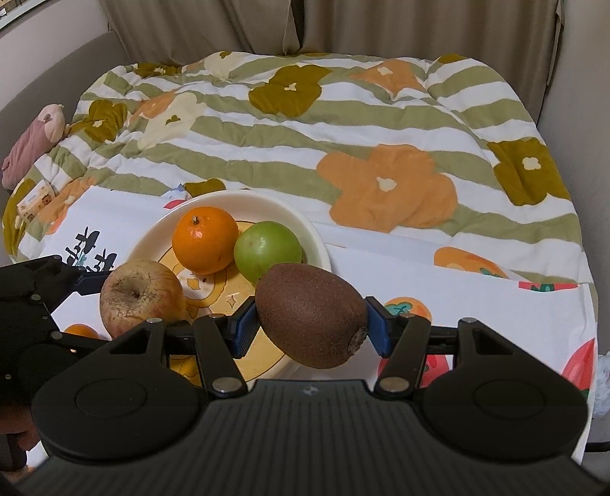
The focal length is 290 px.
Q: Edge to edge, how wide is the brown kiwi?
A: About 2.2 inches
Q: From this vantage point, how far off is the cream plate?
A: About 9.4 inches
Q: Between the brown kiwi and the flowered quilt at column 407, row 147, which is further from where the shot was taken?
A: The flowered quilt
